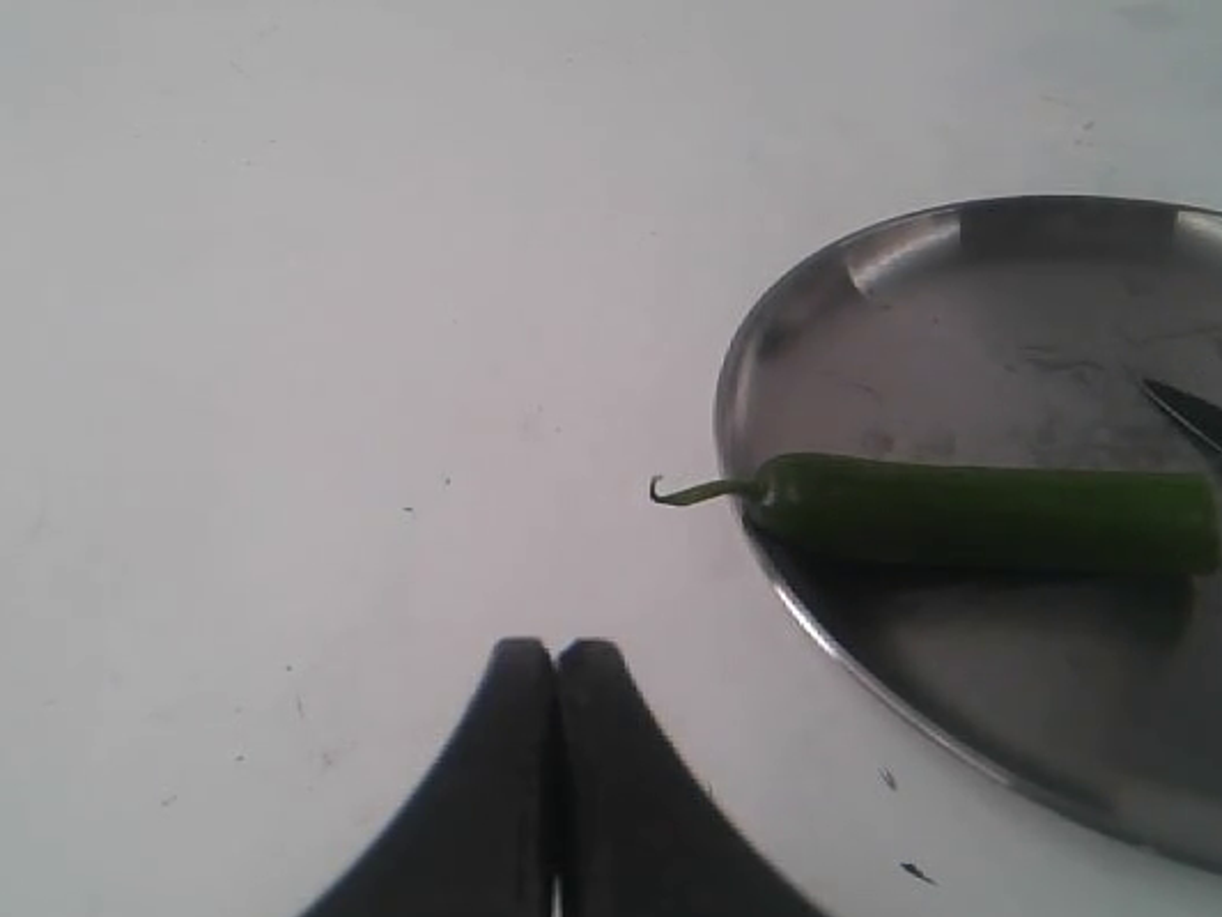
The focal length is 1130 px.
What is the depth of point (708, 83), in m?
0.534
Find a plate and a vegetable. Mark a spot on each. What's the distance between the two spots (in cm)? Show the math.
Plate: pixel (986, 332), depth ≈ 37.1 cm
Vegetable: pixel (869, 511), depth ≈ 28.1 cm
Offset in the image plane ≈ 8.2 cm
Depth offset = 37.1 − 28.1 = 9.0 cm
Straight-line distance = √(offset in the image plane² + depth offset²) = √(8.2² + 9.0²) = 12.2 cm
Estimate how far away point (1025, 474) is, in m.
0.286
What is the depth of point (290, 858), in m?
0.234
